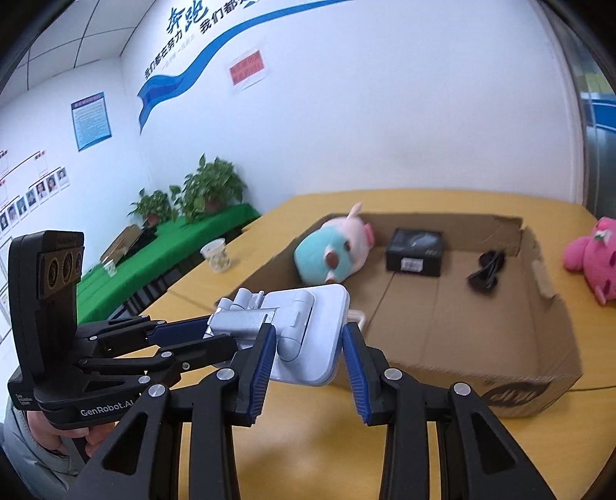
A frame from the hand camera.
### Depth check: is pixel (483, 367) in front of pixel (290, 237) from the camera's point of view?
[A] Yes
[B] No
A

### Depth check: is pixel (170, 123) in front of pixel (469, 234) from the camera's point of view?
[A] No
[B] Yes
A

### Depth check: is pixel (289, 165) in front of pixel (478, 235) from the camera's point of view?
[A] Yes
[B] No
B

### Could you estimate how far pixel (240, 174) is from the camera?
[A] 79.1 centimetres
[B] 49.8 centimetres
[C] 125.7 centimetres
[D] 31.4 centimetres
C

### Tell me how far it is between pixel (289, 165) and pixel (483, 367).
[A] 198.6 centimetres
[B] 109.7 centimetres
B

### what is distance between pixel (170, 123) and pixel (478, 235)
[A] 192.4 centimetres
[B] 342.3 centimetres
A

### Could you tell me how far apart pixel (469, 234) and pixel (290, 237) really are?
[A] 141.9 centimetres
[B] 82.1 centimetres
[C] 47.5 centimetres
C

